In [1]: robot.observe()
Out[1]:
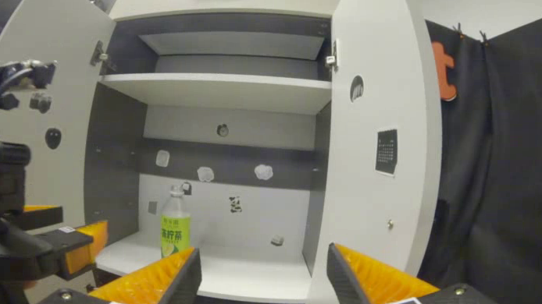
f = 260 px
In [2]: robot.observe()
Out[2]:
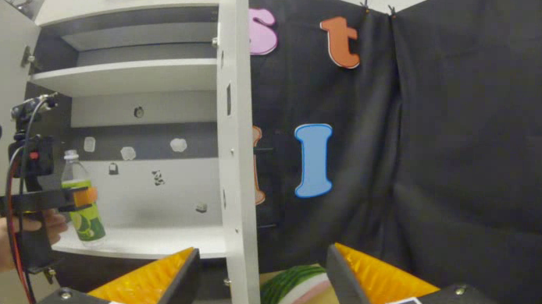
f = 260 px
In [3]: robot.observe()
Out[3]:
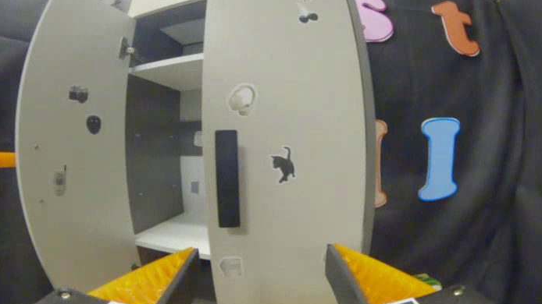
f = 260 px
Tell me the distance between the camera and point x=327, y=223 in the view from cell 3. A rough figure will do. Approximately 392 millimetres.
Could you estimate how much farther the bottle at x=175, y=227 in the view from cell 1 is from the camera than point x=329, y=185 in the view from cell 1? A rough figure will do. It's 77 millimetres deeper.
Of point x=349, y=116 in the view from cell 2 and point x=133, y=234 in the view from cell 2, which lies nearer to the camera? Closer: point x=133, y=234 in the view from cell 2
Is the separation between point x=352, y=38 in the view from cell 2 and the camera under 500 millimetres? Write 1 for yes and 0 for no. 0
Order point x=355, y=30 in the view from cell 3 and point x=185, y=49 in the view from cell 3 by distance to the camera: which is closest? Looks like point x=355, y=30 in the view from cell 3.
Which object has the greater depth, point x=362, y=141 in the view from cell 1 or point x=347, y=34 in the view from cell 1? Point x=347, y=34 in the view from cell 1 is the more distant one.
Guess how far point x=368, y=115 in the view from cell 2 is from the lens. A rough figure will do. That's 976 millimetres.
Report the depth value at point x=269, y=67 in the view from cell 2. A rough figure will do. 851 millimetres, roughly.
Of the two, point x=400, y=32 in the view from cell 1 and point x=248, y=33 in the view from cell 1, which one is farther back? Point x=248, y=33 in the view from cell 1.
